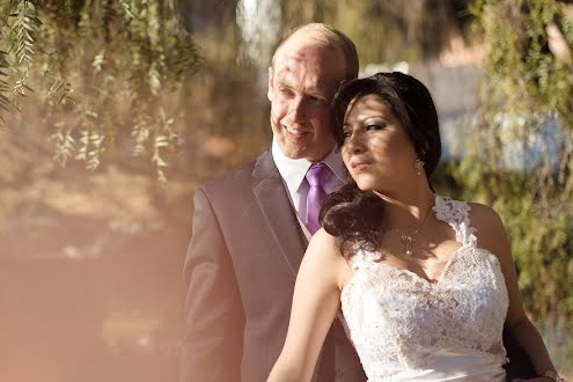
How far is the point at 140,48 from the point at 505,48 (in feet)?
6.67

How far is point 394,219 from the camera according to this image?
1.98 m

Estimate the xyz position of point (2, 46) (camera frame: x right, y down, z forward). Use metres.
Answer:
(-0.91, -0.46, 3.06)

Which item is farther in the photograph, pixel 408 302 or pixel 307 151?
pixel 307 151

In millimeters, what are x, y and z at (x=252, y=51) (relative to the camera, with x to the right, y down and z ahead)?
(-247, -1014, 7099)

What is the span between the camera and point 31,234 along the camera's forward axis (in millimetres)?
10293

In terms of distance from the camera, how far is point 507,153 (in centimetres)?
503

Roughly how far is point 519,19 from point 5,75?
3.06 metres

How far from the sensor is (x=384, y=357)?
1901mm

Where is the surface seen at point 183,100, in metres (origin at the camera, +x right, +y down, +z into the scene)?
(-0.57, -0.50, 5.37)

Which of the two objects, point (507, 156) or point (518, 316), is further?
point (507, 156)

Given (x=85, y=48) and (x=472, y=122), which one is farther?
(x=472, y=122)

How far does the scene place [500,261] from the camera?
2.03 m

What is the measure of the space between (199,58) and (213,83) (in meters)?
6.21

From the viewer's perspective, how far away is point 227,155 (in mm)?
9825

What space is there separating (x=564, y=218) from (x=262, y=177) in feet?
9.99

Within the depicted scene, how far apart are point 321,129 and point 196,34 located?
846 centimetres

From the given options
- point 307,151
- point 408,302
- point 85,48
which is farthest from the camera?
point 85,48

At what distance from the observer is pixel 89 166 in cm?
332

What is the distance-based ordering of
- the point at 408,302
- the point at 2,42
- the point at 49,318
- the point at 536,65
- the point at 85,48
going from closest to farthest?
the point at 408,302 → the point at 2,42 → the point at 85,48 → the point at 536,65 → the point at 49,318

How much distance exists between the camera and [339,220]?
1901 mm

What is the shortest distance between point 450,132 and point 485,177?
0.32m

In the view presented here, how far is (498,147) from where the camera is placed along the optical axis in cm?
501
